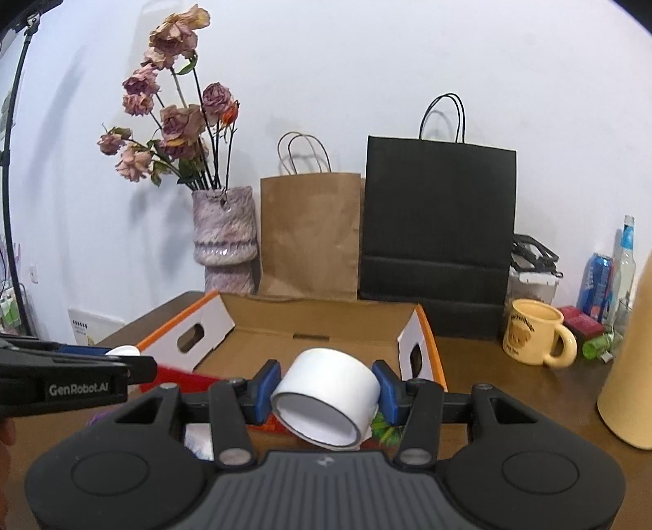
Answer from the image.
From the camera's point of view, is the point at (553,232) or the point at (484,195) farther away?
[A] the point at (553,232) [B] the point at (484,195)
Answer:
[A]
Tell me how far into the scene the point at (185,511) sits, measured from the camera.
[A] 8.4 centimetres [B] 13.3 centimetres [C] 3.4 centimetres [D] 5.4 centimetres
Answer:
[C]
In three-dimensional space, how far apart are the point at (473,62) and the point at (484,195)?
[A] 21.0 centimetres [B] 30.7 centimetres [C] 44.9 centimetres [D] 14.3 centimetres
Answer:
[B]
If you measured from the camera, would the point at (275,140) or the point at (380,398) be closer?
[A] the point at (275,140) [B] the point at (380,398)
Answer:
[B]
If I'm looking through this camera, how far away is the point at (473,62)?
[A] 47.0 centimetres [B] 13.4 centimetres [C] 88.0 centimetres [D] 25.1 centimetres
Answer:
[A]
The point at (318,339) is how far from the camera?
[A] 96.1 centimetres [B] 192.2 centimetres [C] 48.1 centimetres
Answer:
[C]
